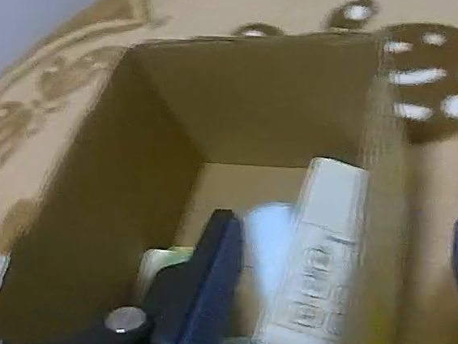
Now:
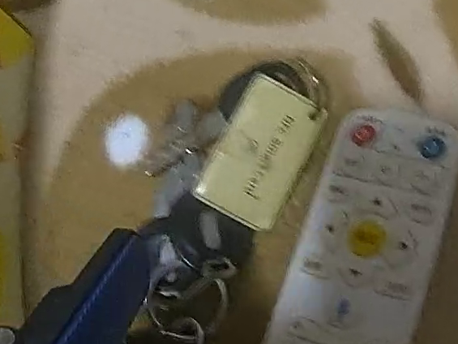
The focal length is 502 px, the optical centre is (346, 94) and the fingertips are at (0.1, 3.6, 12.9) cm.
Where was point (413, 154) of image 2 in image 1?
out of view
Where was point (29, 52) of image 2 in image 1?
[414, 184]
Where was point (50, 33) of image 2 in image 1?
[431, 174]
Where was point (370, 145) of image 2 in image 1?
out of view
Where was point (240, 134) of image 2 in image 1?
out of view
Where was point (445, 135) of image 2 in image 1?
out of view
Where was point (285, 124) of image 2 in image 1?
out of view
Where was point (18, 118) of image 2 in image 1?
[405, 238]
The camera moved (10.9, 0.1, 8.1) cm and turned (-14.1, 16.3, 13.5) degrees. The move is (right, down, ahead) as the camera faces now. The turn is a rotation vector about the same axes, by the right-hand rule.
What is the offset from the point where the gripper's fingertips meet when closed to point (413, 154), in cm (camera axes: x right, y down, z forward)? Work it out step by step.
Match in image 1: out of view, so can't triangulate
Depth ≈ 15.6 cm
Right of the camera = (x - centre x) × depth / focal length = (413 - 346) × 15.6 / 502 = 2.1 cm
Down from the camera = (y - centre y) × depth / focal length = (154 - 94) × 15.6 / 502 = 1.9 cm
Offset = (right, down, depth) - fingertips = (2.1, 1.9, 15.6) - (0.1, 3.6, 12.9) = (2.0, -1.7, 2.7) cm
Between the fingers? no
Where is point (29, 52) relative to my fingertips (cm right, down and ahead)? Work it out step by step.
Match in image 1: (414, 184)
Lens distortion: too large to triangulate
Depth ≈ 20.0 cm
Right of the camera ≈ -14.8 cm
Down from the camera ≈ -2.0 cm
Offset = (right, down, depth) - fingertips = (-14.8, -2.0, 20.0) - (0.1, 3.6, 12.9) = (-14.9, -5.6, 7.1) cm
Between the fingers? no
